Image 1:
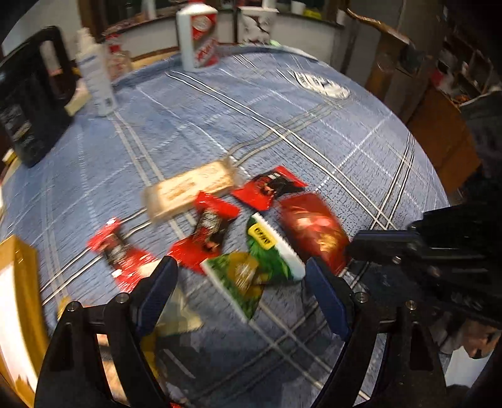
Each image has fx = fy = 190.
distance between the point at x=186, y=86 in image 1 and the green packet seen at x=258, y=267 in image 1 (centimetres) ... 32.0
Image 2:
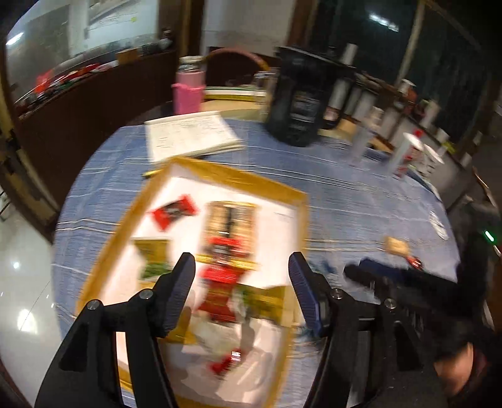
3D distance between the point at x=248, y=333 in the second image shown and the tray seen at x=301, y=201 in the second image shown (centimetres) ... 21.1
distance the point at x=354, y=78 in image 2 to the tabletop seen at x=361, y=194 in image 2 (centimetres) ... 29.3
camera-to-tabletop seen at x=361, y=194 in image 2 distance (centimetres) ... 38.6
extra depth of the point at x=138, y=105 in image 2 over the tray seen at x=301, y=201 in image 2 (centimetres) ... 81.7
